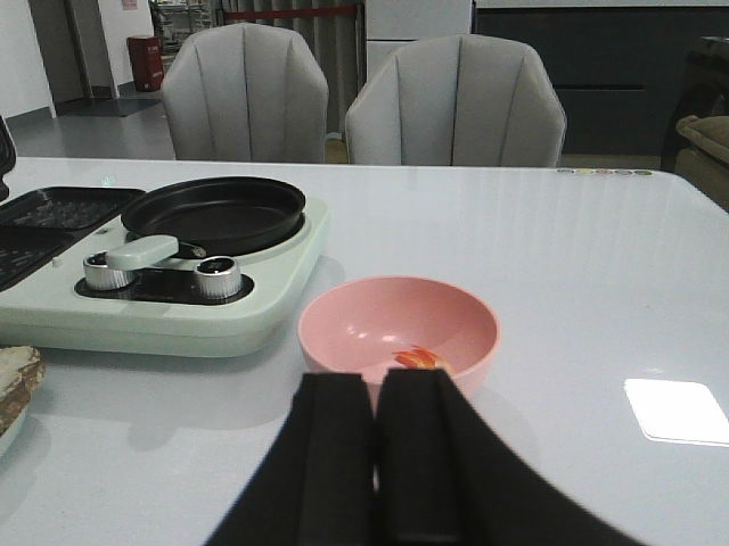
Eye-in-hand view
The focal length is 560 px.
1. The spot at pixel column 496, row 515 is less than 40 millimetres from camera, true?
no
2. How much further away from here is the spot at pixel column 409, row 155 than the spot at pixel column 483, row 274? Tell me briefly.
The spot at pixel column 409, row 155 is farther by 762 millimetres.
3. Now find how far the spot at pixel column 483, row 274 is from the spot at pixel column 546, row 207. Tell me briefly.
Looks like 218 millimetres.
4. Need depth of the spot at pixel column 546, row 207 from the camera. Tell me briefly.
Somewhere near 723 millimetres.
